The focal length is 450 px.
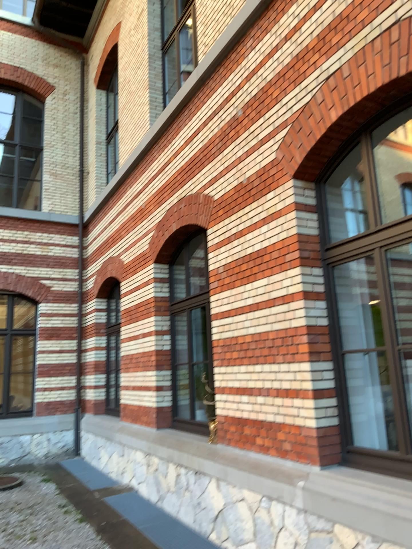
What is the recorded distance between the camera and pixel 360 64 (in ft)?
10.8

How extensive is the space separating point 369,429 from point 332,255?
1532 mm

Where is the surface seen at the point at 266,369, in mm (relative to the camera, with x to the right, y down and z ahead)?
(540, 889, 4023)

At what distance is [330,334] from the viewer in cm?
383

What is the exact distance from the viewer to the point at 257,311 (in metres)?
4.20

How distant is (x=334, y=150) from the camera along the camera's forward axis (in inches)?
150

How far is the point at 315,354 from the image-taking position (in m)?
3.63

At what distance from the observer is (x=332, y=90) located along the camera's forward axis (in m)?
3.55

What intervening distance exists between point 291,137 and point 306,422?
2.41 meters

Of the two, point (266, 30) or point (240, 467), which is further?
point (266, 30)

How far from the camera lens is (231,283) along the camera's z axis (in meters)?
4.64

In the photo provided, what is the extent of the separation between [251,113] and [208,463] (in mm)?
3518

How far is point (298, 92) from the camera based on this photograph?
3926 mm

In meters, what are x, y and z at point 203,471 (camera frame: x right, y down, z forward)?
(-0.01, 2.04, 4.54)

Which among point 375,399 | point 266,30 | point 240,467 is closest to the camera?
point 375,399

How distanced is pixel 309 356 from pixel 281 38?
288cm

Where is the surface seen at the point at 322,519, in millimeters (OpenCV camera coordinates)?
(818, 1754, 3178)

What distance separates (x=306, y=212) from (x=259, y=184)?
708mm

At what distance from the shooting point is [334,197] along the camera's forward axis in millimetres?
4172

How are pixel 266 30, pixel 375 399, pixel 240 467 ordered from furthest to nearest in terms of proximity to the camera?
pixel 266 30, pixel 240 467, pixel 375 399

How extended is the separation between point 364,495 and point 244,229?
2.53 metres
